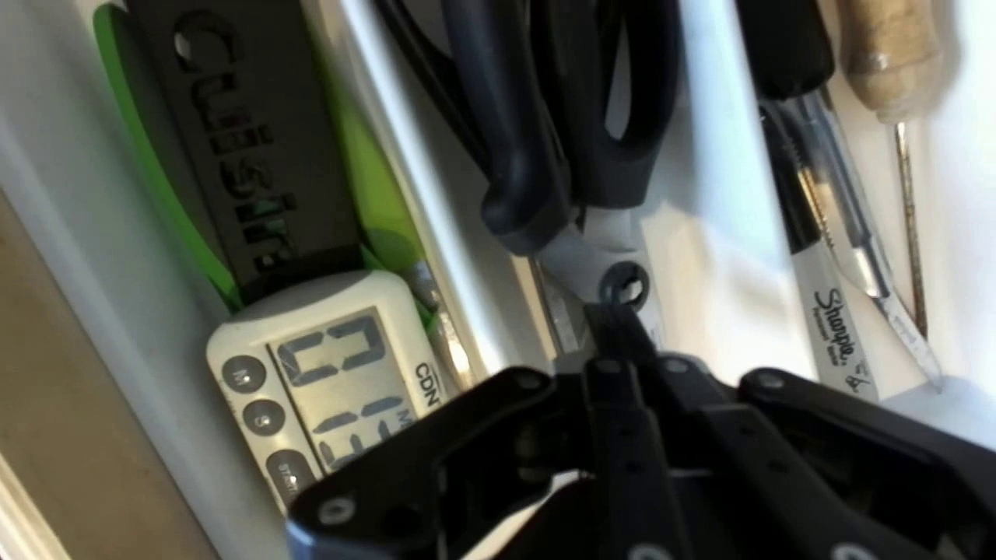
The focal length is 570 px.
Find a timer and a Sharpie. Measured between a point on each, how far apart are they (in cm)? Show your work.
Timer: pixel (327, 380), depth ~ 17.7 cm
Sharpie: pixel (836, 334), depth ~ 21.1 cm
Offset in the image plane ~ 17.8 cm
Depth offset = 21.1 - 17.7 = 3.4 cm
Straight-line distance = sqrt(offset in the image plane**2 + depth offset**2) = sqrt(17.8**2 + 3.4**2) = 18.1 cm
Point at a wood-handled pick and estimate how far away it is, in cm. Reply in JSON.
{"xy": [891, 62], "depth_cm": 18.2}
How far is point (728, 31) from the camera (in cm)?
15.6
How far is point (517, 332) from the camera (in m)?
0.201
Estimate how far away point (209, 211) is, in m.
0.174
